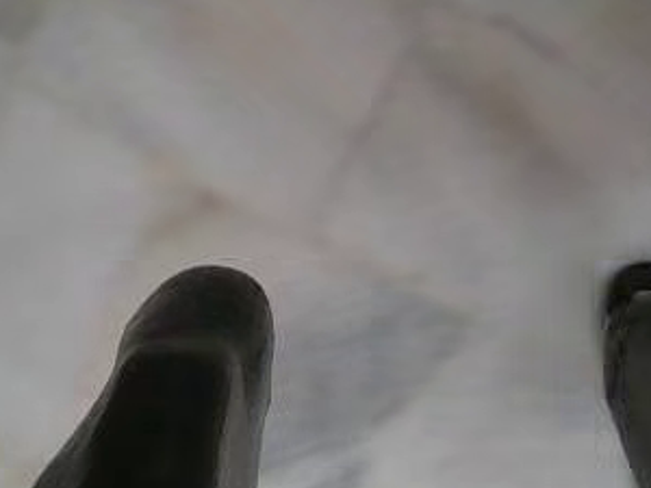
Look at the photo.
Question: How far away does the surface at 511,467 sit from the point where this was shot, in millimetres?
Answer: It's roughly 634 millimetres from the lens.

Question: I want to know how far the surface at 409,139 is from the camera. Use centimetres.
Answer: Maybe 66 centimetres.

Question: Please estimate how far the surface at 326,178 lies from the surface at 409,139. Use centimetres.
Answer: Best guess: 7 centimetres.

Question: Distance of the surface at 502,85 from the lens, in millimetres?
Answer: 655 millimetres from the camera.

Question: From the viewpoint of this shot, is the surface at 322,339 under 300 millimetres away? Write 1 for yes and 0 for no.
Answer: 0

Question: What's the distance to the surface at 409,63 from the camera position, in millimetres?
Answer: Roughly 666 millimetres.

